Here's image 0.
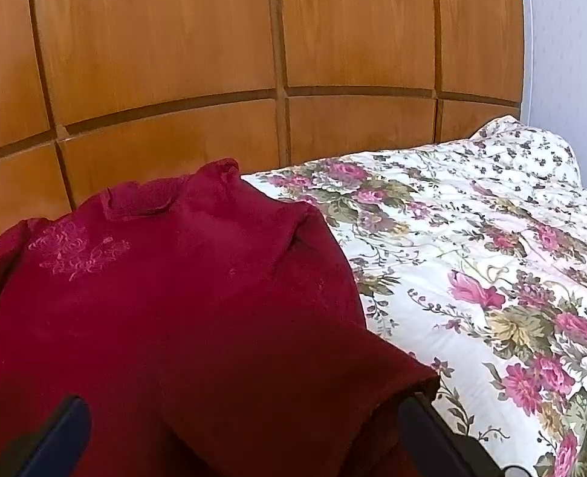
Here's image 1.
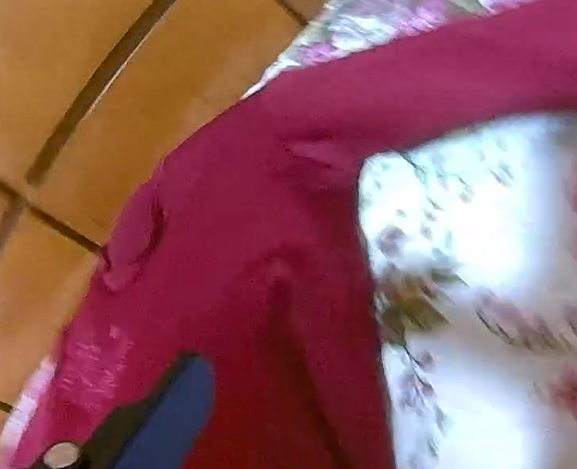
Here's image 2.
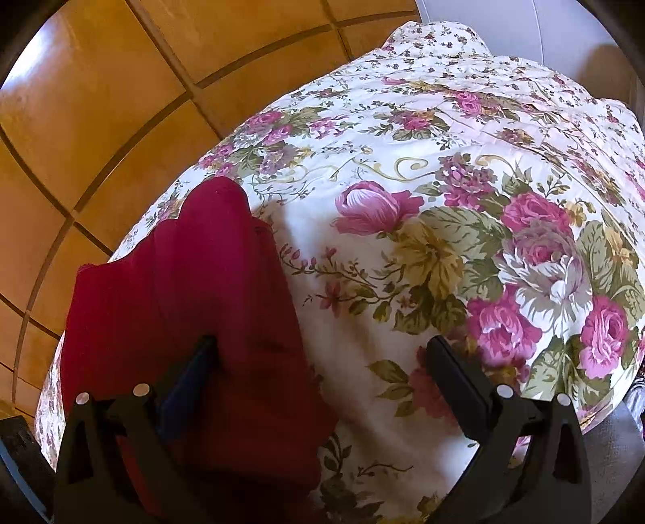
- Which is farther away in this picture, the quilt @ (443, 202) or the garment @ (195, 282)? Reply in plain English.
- I think the quilt.
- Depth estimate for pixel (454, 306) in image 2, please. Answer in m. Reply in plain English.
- 0.12 meters from the camera.
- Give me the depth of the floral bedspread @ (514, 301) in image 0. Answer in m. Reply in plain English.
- Around 0.32 meters.
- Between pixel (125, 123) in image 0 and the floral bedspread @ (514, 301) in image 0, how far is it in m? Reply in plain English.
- approx 0.60 meters
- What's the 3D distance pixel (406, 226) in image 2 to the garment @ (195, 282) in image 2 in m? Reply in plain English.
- Roughly 0.13 meters.
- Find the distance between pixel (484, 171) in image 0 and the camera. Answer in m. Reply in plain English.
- Estimated at 0.70 meters.
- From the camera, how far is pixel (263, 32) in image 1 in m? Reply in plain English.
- Somewhere near 0.51 meters.
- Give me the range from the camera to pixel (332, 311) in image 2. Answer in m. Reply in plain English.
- About 0.14 meters from the camera.
